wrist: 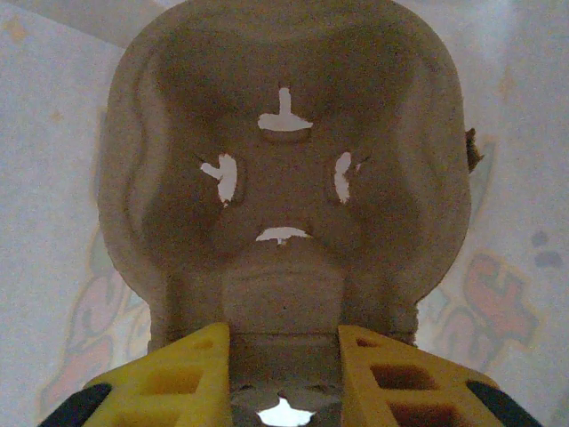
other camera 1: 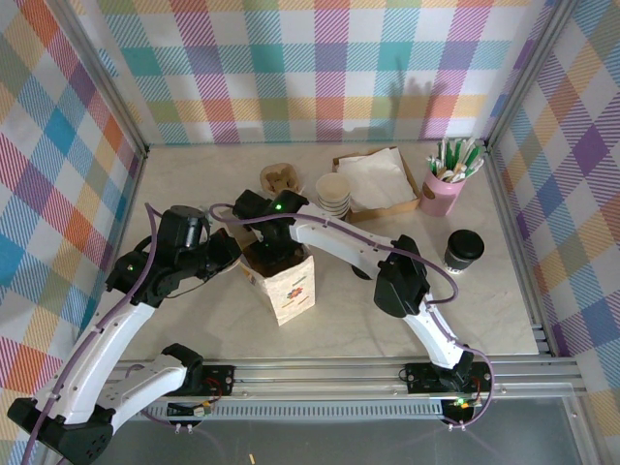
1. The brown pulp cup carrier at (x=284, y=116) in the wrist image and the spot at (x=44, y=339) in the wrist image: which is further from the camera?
spot at (x=44, y=339) in the wrist image
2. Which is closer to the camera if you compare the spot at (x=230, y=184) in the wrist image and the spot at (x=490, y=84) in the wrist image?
spot at (x=230, y=184) in the wrist image
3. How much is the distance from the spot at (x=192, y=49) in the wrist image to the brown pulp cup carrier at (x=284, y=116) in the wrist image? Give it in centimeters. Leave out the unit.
4.1
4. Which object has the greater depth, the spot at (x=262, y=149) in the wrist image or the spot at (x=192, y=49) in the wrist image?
spot at (x=262, y=149) in the wrist image
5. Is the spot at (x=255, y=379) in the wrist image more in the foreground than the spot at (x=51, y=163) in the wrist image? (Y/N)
Y
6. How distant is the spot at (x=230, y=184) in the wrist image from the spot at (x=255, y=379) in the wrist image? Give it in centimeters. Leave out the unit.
7.1
